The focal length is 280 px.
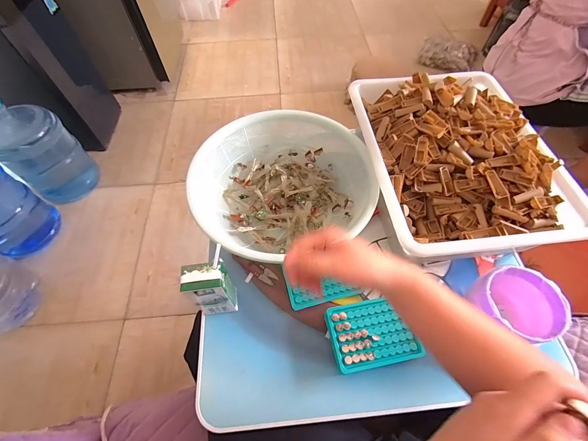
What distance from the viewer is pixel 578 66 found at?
875 mm

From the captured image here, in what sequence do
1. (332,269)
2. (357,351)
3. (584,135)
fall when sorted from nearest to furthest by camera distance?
(332,269)
(357,351)
(584,135)

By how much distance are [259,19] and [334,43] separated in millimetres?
623

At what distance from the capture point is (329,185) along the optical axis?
0.598 meters

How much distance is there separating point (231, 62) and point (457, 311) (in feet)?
6.130

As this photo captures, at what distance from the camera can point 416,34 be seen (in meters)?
1.852

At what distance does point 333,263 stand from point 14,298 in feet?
3.822

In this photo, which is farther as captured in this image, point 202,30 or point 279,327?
point 202,30

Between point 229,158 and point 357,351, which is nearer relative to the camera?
point 357,351

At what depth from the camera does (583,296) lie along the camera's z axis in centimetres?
76.0

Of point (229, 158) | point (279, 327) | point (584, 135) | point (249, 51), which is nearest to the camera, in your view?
point (279, 327)

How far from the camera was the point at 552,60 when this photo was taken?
0.898 meters

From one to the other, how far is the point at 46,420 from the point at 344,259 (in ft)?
3.507

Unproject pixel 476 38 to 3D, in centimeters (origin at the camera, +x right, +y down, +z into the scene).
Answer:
(127.0, -127.0, 197.7)

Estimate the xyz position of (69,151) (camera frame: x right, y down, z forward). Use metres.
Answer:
(-0.912, -0.281, 1.151)

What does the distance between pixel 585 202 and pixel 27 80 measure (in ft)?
5.415

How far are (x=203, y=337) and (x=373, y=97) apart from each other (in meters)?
0.572

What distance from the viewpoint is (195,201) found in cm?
47.7

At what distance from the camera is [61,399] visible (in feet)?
2.801

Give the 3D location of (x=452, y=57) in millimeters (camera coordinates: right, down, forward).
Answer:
(919, -947, 1644)

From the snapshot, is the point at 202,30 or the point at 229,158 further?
the point at 202,30

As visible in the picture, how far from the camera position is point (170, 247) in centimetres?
114.9

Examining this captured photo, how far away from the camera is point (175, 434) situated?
0.463 m
